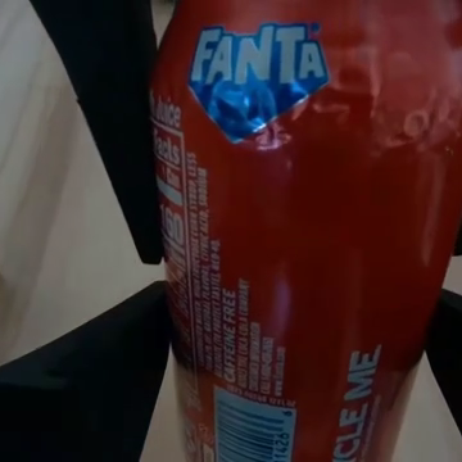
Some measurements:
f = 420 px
- finger-to-red can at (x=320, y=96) gap: 6.2cm
